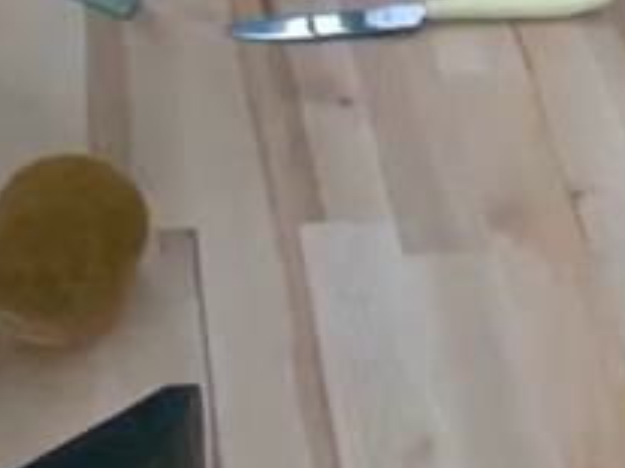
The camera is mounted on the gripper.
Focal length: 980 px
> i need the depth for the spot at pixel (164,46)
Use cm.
48.3
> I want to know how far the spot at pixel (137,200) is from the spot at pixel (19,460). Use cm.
10.5
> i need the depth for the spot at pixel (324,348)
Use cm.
38.9
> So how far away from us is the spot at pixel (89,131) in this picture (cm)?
44.4
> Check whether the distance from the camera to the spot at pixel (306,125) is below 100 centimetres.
yep
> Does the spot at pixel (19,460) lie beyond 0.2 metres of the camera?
yep
